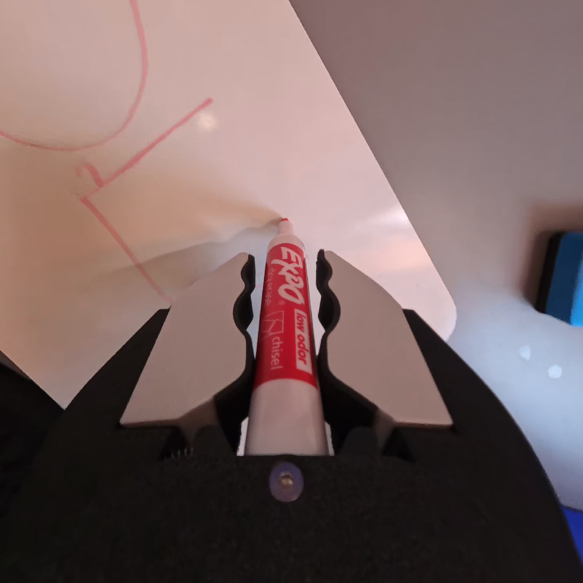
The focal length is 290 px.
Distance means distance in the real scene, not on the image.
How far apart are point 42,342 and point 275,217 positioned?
5.91 inches

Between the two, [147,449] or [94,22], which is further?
[94,22]

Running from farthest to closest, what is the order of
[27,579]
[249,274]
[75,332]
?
[75,332] > [249,274] > [27,579]

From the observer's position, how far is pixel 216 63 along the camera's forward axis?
0.434 ft

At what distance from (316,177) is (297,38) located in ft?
0.209

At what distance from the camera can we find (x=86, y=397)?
0.223 ft

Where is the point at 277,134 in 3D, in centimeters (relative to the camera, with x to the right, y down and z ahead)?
(-0.7, -8.0, 14.4)

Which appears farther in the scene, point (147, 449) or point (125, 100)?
point (125, 100)

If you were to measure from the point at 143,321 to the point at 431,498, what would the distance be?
0.160 meters

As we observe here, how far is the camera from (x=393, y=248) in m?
0.166

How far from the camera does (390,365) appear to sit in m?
0.076

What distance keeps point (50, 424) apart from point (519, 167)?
301mm

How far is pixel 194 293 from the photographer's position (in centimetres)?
10.0

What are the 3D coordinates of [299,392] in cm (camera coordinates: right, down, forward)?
(0.2, 2.3, 7.0)

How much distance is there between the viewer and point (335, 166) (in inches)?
5.93

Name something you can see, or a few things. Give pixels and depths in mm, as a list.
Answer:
- marker [286,323]: 86 mm

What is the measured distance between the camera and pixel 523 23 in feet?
0.452

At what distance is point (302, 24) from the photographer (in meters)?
0.131
